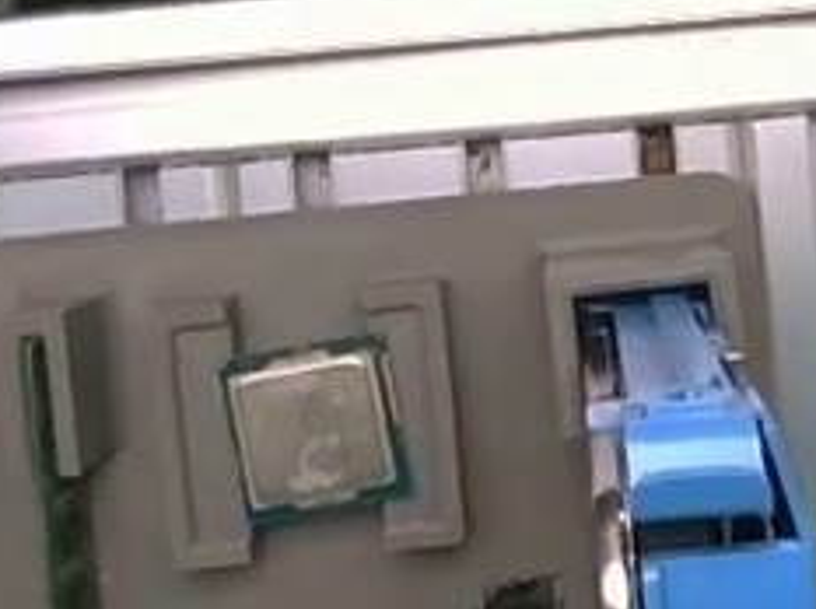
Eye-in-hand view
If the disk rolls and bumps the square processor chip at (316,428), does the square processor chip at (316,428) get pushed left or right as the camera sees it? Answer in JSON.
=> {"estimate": "left"}
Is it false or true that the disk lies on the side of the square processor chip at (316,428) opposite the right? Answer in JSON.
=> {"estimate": "false"}
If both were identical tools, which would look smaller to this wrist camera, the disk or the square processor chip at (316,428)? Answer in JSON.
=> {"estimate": "the square processor chip"}
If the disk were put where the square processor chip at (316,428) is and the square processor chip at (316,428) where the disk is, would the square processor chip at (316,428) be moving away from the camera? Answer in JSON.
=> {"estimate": "no"}
